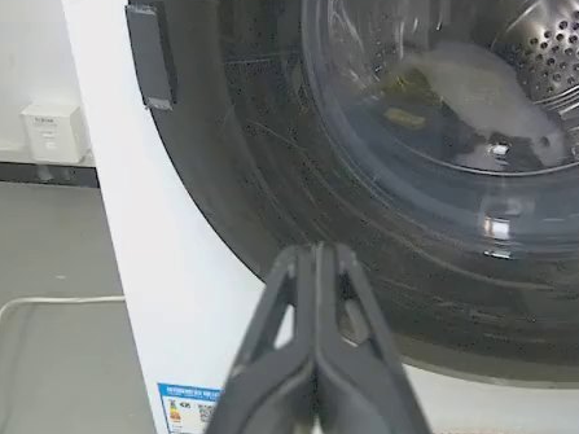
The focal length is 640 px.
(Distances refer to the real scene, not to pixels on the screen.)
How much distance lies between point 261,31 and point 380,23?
7.9 cm

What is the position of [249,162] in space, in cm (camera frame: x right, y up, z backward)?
(-2.7, 3.5, -41.5)

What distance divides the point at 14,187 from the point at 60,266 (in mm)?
304

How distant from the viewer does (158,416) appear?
0.632 m

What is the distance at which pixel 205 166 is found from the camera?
0.419 m

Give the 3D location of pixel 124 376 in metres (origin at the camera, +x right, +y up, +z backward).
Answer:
(-0.208, -0.201, -0.804)

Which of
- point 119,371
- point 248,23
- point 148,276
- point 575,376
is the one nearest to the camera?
point 248,23

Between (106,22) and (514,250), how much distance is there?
308 mm

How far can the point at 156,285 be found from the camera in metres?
0.530

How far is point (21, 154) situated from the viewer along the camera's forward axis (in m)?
1.198

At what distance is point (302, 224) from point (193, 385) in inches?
9.48

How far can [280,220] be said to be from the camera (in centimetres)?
43.2

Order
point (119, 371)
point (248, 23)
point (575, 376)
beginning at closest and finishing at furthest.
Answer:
point (248, 23), point (575, 376), point (119, 371)

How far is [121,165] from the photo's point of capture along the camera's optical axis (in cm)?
46.6

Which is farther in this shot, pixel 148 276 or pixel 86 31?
pixel 148 276

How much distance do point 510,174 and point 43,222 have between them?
2.942 ft

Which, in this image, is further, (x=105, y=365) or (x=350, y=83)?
(x=105, y=365)

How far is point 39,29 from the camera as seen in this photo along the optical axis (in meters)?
1.050

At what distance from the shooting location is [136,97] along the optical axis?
43.0cm

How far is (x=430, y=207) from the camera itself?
1.486ft

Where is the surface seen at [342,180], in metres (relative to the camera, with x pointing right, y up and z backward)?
(0.036, 0.025, -0.436)

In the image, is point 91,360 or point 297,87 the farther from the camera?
point 91,360

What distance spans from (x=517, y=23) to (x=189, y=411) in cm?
45.2
